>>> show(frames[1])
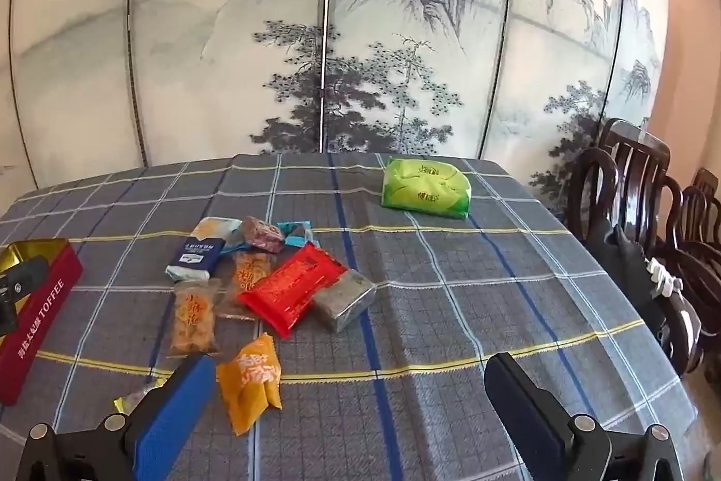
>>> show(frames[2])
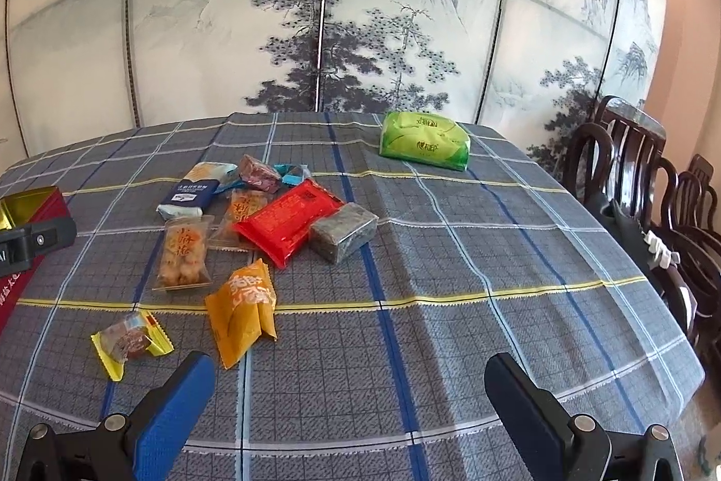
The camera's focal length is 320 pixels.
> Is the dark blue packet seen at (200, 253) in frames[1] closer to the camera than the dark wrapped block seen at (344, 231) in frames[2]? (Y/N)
N
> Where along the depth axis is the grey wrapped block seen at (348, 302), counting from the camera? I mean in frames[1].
30.9 centimeters
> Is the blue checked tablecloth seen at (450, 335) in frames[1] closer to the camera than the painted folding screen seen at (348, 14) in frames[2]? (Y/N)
Y
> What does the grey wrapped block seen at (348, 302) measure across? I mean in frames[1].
4.1 centimeters
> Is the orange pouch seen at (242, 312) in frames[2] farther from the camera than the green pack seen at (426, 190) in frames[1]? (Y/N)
N
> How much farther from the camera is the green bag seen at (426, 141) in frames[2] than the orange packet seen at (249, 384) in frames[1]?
21.9 centimeters
